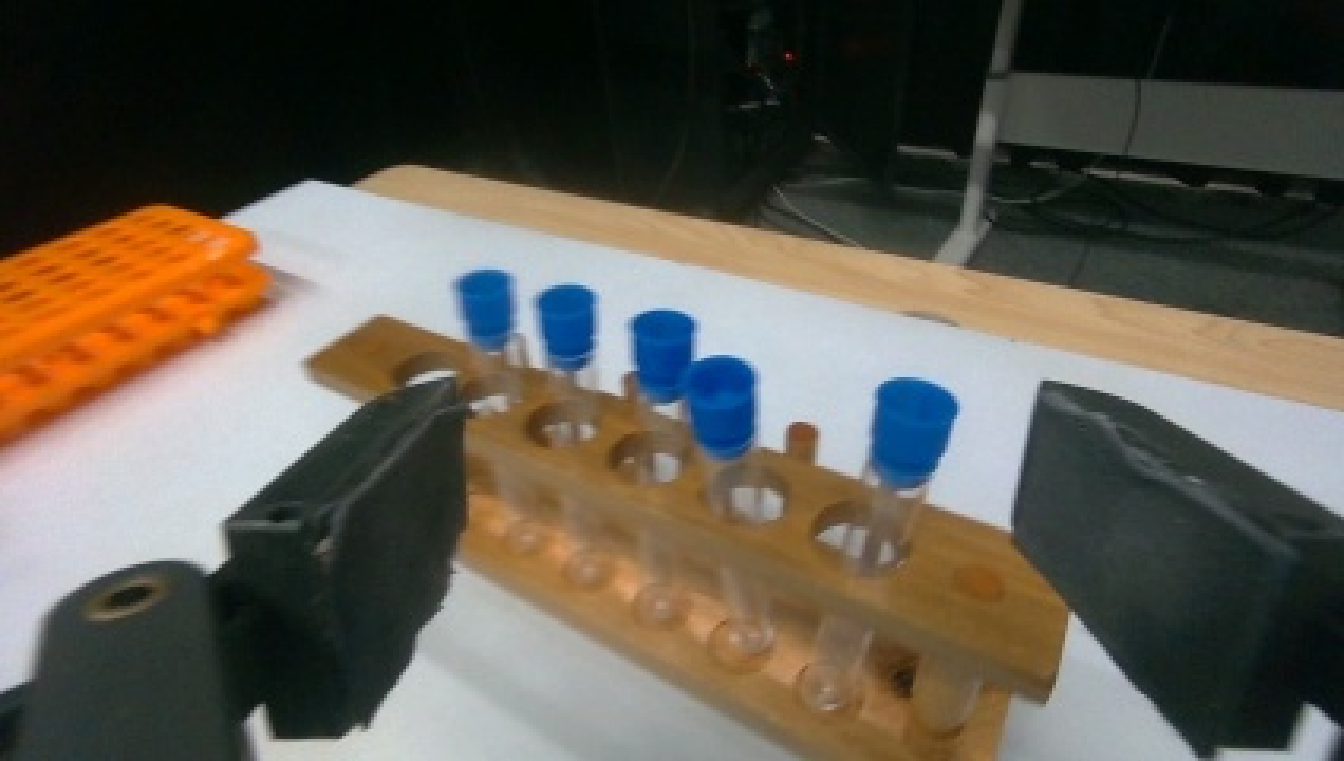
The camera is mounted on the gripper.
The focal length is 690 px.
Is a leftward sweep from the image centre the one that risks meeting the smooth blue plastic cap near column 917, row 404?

no

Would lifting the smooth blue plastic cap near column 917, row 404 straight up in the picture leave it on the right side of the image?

yes

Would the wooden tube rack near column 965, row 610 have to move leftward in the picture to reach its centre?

yes

